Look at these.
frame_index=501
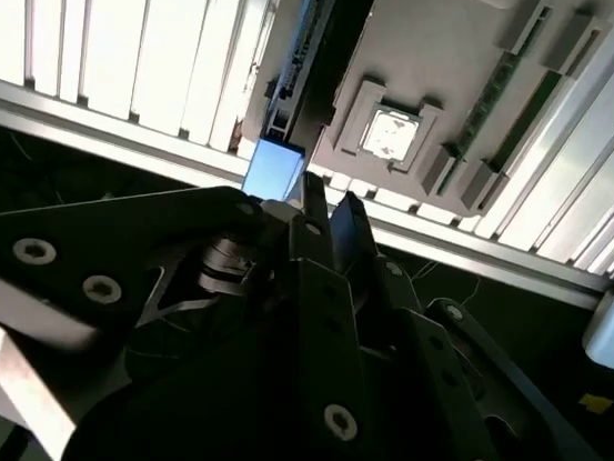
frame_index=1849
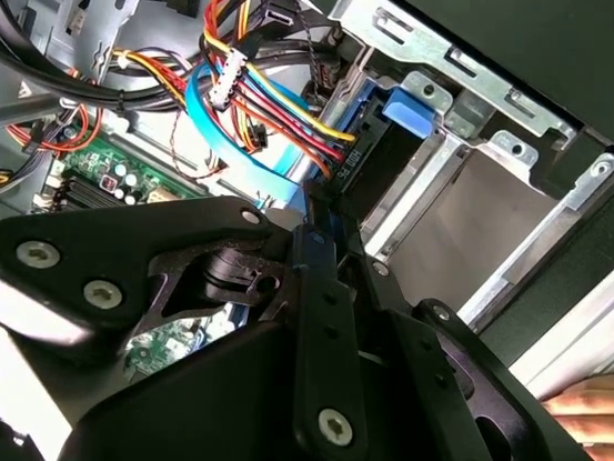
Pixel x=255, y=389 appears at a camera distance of 74 millimeters.
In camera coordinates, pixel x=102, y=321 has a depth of 65 millimeters.
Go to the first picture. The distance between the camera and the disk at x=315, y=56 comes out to 170 millimeters.
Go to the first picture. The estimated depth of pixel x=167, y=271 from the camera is 95 millimeters.
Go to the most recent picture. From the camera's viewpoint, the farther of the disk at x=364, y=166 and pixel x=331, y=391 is the disk at x=364, y=166.
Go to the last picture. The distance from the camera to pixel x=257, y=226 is 113 millimeters.
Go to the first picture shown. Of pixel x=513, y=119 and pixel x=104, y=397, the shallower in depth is pixel x=104, y=397.
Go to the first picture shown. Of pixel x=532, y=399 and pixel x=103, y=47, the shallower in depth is pixel x=532, y=399.
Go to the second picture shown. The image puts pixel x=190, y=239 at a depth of 95 millimeters.
